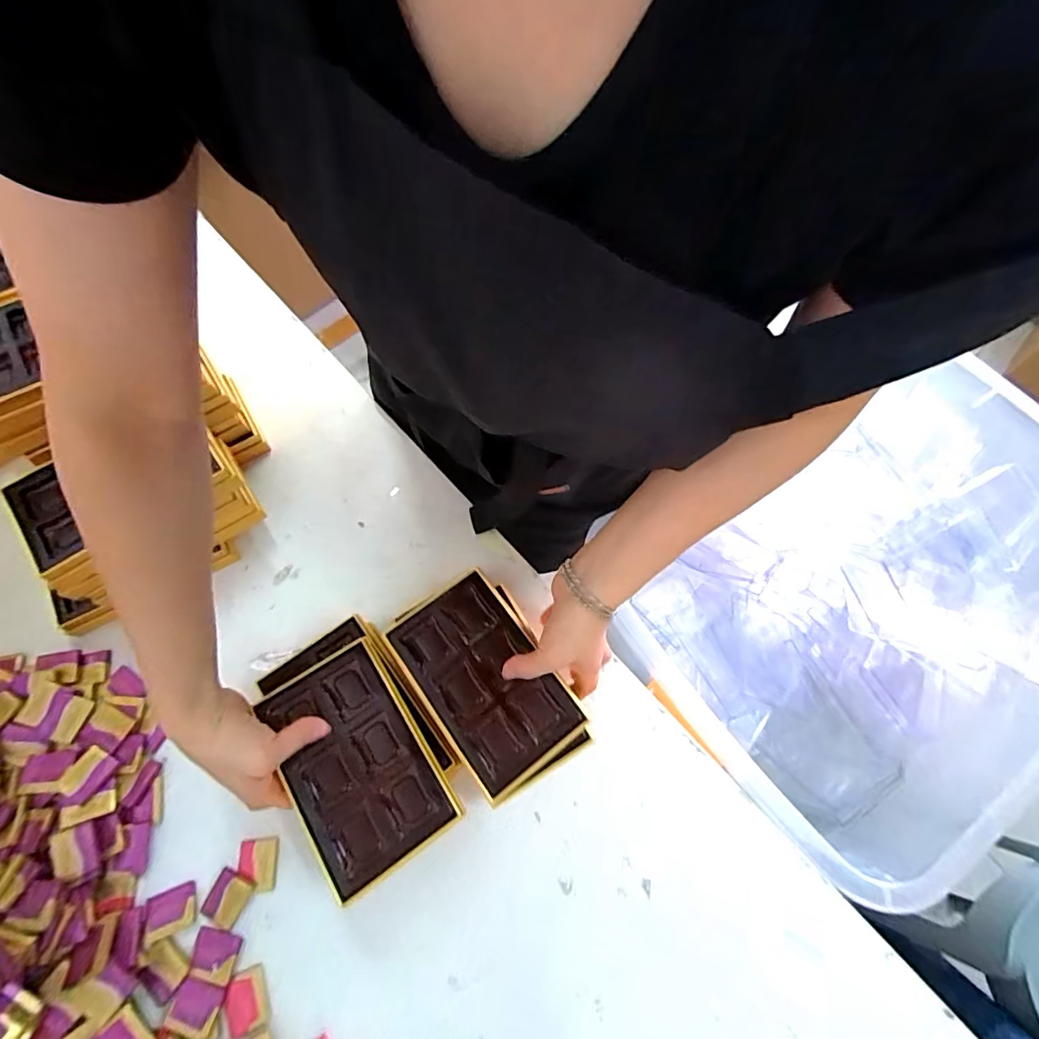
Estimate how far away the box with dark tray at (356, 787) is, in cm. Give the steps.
Endpoints: (303, 673), (403, 861)
Physical span ≈ 17.1 cm
Span in pixels = √((403 - 303)² + (861 - 673)²) = 213 px
Focal length ≈ 500 px
Depth = focal length · physical span / span in pixels = 500 · 17.1 / 213 = 40.1 cm
